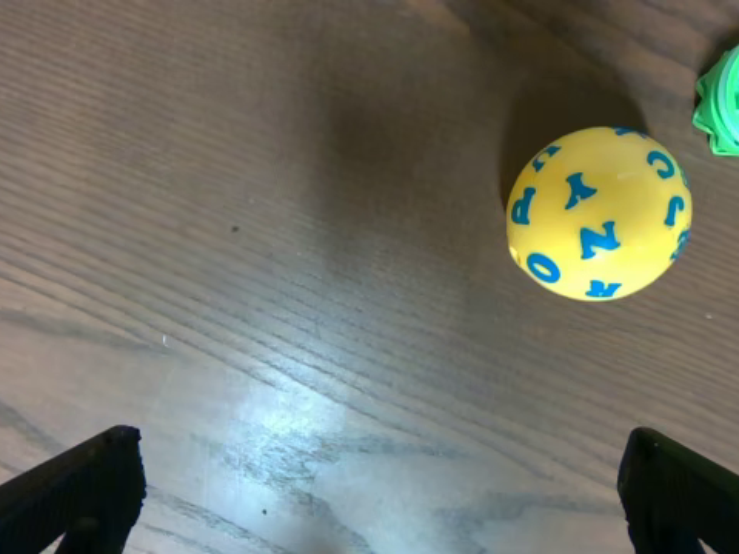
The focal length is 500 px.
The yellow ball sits 12 cm from the gripper's fingertips.
